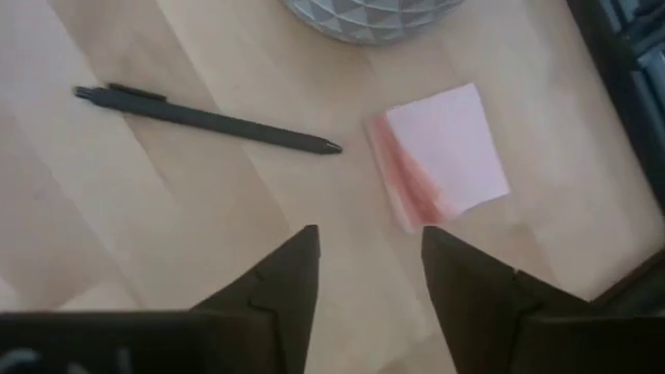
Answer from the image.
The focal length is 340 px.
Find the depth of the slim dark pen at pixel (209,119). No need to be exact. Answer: 18 cm
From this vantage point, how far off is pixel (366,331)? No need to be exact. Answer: 21 cm
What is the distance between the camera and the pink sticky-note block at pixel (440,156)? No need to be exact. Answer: 21 cm
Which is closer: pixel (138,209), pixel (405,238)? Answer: Pixel (138,209)
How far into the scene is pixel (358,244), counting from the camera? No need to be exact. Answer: 21 cm
